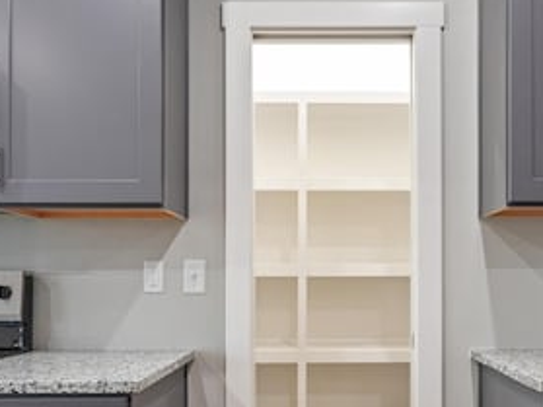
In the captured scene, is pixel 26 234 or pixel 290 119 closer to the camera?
pixel 26 234

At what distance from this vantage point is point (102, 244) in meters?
2.55

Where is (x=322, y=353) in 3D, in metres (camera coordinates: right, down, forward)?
(0.25, 0.73, 3.42)

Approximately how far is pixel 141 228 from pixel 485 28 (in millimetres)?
1375

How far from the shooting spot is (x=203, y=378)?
2.49 m

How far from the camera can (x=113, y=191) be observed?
7.18 feet

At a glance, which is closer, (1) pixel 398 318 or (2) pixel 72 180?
(2) pixel 72 180

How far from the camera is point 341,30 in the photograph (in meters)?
2.57

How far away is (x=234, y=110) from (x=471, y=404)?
1326 mm

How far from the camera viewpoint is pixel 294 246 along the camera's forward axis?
11.9 feet

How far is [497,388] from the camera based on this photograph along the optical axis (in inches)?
85.5

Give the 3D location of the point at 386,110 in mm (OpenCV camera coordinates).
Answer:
(597, -476, 3717)

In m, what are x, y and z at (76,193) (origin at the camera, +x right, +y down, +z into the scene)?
(-0.57, -0.02, 2.19)

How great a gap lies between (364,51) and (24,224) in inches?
79.4

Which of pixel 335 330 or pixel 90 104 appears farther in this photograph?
pixel 335 330

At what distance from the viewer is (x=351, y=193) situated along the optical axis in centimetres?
370

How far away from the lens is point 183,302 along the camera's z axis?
2.52 meters

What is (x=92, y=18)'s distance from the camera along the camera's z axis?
7.33 feet

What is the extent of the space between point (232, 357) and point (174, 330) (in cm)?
23

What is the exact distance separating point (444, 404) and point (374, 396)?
1.24m

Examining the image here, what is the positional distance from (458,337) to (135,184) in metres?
1.21
